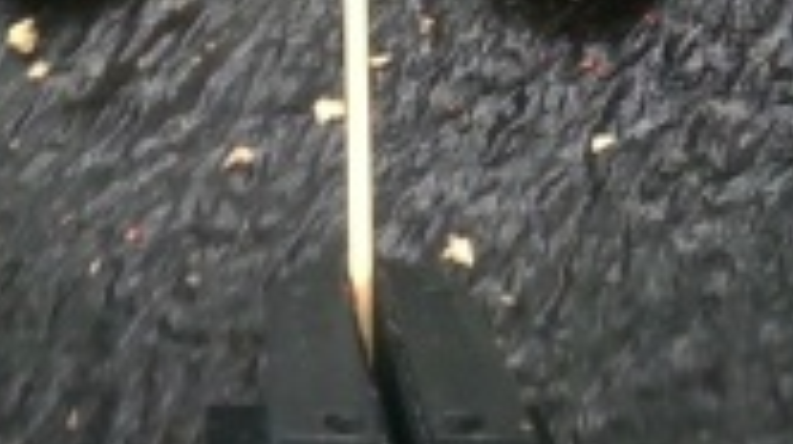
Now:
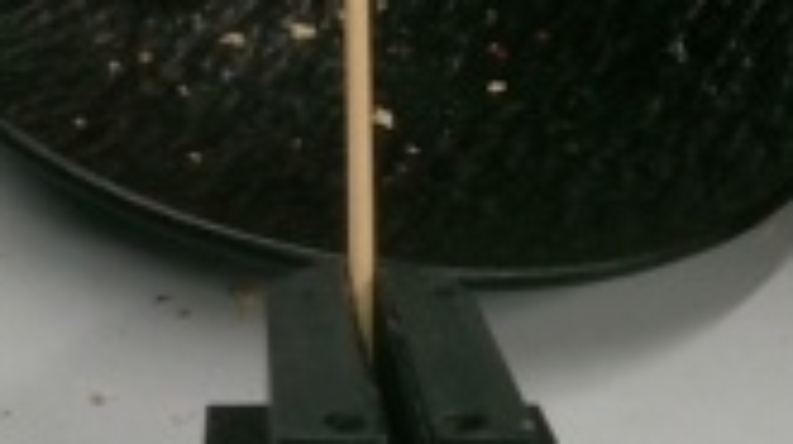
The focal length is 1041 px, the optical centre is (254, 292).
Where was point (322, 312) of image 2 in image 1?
on the gripper
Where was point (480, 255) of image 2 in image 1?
out of view
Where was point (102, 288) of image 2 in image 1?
out of view
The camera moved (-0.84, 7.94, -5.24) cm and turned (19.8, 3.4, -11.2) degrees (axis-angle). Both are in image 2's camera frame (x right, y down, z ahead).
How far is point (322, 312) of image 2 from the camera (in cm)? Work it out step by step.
Match in image 1: it moves with the camera, so can't triangulate
Depth ≈ 9.8 cm
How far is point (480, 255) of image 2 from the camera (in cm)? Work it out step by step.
Match in image 1: out of view, so can't triangulate
Depth ≈ 15.9 cm
